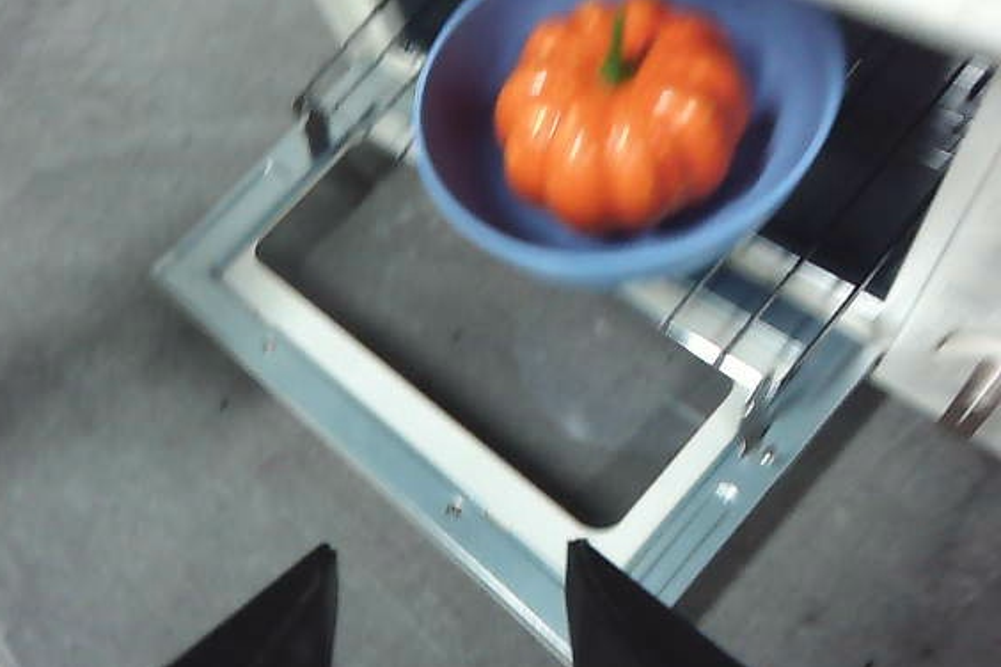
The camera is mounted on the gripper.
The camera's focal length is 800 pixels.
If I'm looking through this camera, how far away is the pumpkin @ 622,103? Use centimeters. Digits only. 25.1
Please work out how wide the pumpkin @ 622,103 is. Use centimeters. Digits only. 8.0
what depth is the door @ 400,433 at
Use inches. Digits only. 13.2
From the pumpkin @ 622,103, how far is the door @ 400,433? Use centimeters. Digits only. 15.7
